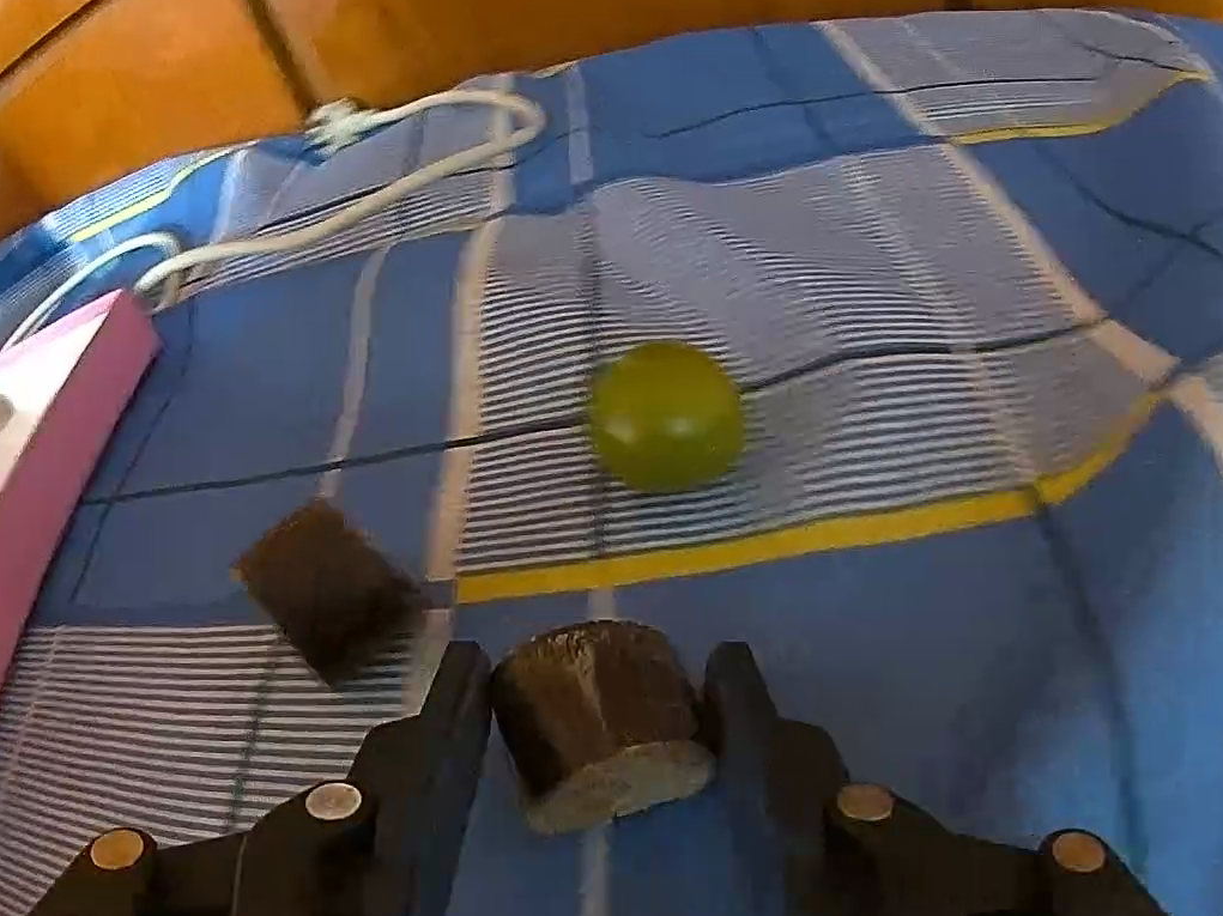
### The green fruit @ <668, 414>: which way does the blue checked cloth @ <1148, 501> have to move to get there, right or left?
left

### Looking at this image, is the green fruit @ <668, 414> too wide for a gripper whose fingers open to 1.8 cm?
yes

